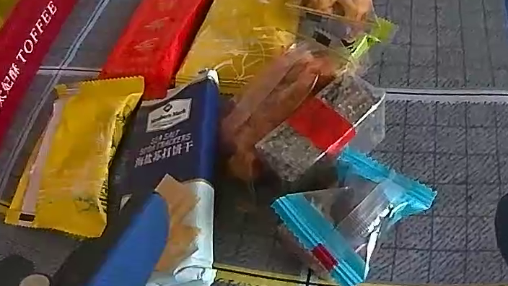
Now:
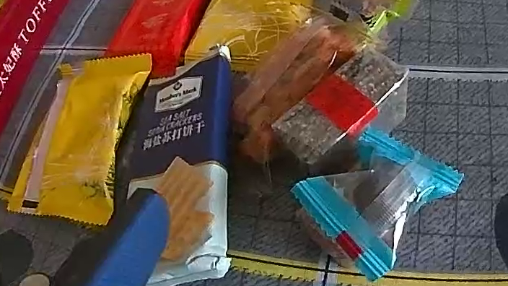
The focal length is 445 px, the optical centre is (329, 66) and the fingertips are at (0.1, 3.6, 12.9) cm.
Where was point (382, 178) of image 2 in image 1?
[355, 195]
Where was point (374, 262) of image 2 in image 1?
[349, 274]
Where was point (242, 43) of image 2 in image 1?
[230, 67]
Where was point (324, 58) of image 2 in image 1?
[306, 82]
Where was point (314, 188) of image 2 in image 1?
[293, 204]
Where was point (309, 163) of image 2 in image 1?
[290, 181]
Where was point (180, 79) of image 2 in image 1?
[171, 100]
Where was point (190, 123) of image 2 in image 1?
[180, 142]
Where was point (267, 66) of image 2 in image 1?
[253, 89]
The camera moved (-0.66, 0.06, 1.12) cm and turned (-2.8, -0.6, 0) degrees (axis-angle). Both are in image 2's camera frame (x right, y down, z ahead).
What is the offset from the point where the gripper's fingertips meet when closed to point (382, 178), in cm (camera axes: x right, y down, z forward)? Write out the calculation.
Match in image 1: (355, 195)
Lens distortion: small
Without the rotation = (355, 195) rotated by (2.8, 0.6, 0) degrees = (359, 172)
Disparity in x = 359 − 382 = -23 px
Pixels from centre = 359 − 329 = 30 px
Depth = (focal length × move right − pixels from centre × move ahead) ÷ disparity = (445 × (-0.66) − 30 × 1.12) ÷ (-23) = (-293.7 − 33.6) ÷ (-23) = -327.3 ÷ (-23) = 14.2 cm
Right of the camera = (x − centre x) × depth ÷ focal length = (382 − 329) × 14.2 ÷ 445 = 1.7 cm
Down from the camera = (y − centre y) × depth ÷ focal length = (178 − 66) × 14.2 ÷ 445 = 3.6 cm
Offset = (right, down, depth) − fingertips = (1.7, 3.6, 14.2) − (0.1, 3.6, 12.9) = (1.6, 0.0, 1.3) cm
Between the fingers? maybe
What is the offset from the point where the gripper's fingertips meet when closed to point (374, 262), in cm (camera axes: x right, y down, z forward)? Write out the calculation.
Match in image 1: (349, 274)
Lens distortion: too large to triangulate
Depth ≈ 13.3 cm
Right of the camera ≈ 1.5 cm
Down from the camera ≈ 6.3 cm
Offset = (right, down, depth) − fingertips = (1.5, 6.3, 13.3) − (0.1, 3.6, 12.9) = (1.4, 2.7, 0.4) cm
Between the fingers? no
